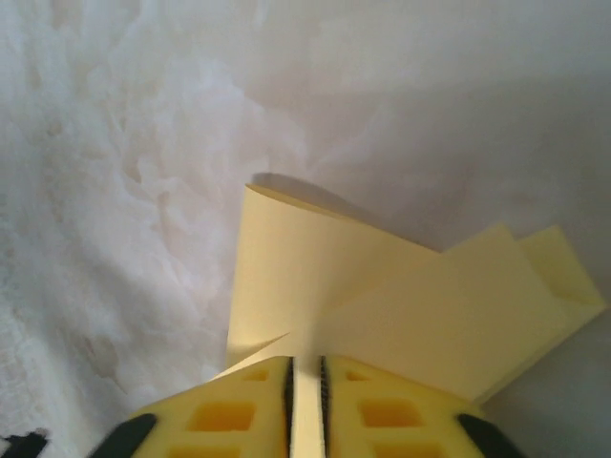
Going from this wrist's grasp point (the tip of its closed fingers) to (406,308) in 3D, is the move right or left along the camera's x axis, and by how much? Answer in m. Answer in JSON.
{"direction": "right", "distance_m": 0.021}

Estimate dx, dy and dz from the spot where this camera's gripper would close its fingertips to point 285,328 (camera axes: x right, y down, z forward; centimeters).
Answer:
(-0.6, -0.9, 0.9)

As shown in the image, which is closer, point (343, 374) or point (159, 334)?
point (343, 374)

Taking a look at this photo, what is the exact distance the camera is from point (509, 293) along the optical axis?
0.223 ft

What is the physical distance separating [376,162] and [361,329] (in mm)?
39

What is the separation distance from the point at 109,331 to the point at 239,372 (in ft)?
0.436

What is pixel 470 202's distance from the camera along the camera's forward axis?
0.070m

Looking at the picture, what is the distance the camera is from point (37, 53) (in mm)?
178

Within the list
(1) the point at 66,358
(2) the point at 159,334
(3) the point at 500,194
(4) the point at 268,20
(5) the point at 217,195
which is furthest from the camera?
(1) the point at 66,358

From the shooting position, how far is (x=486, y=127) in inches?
2.61

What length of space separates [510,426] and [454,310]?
25mm

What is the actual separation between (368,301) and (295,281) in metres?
0.021

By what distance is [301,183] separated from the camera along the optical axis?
0.094 metres

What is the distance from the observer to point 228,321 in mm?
122

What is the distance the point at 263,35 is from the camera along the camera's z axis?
0.306 ft

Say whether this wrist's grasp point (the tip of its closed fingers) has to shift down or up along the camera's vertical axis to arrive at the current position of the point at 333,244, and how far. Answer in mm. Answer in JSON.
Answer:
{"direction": "up", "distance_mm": 33}

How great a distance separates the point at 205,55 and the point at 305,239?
62 millimetres

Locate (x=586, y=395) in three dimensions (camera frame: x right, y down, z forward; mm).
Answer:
(48, 28, 64)

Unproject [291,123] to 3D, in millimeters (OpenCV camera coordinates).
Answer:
(-3, -27, 93)

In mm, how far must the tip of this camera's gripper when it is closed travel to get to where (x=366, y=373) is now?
19

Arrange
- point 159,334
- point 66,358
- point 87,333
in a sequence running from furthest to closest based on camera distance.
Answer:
1. point 66,358
2. point 87,333
3. point 159,334

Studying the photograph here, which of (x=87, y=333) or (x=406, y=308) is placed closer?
(x=406, y=308)

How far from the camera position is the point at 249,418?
6.7cm

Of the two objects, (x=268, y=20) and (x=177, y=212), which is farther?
(x=177, y=212)

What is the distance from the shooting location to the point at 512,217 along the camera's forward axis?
0.066 m

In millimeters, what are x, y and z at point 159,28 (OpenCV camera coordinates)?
(-46, -65, 118)

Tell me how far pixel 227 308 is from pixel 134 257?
0.058m
